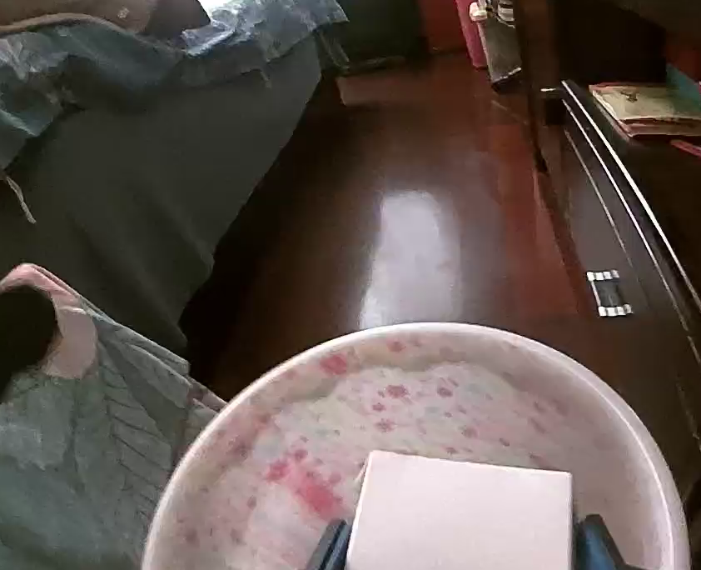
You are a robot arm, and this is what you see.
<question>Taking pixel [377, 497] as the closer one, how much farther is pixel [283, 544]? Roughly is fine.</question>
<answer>About 16 centimeters.</answer>
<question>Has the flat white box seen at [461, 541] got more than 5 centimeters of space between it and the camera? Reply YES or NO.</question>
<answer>YES</answer>
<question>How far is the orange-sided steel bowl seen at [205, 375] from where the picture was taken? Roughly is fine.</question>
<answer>I can't spot any orange-sided steel bowl.</answer>
